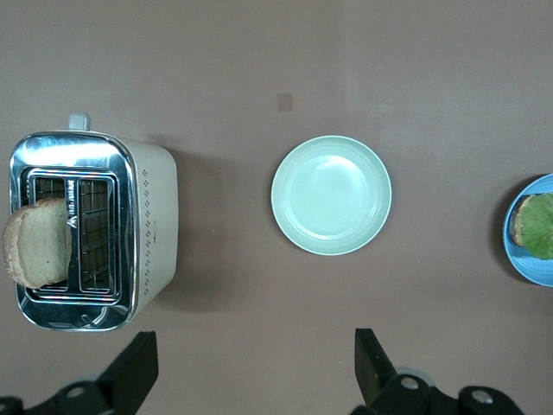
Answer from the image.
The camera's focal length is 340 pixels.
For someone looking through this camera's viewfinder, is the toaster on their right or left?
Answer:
left
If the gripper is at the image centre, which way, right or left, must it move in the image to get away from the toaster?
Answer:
right
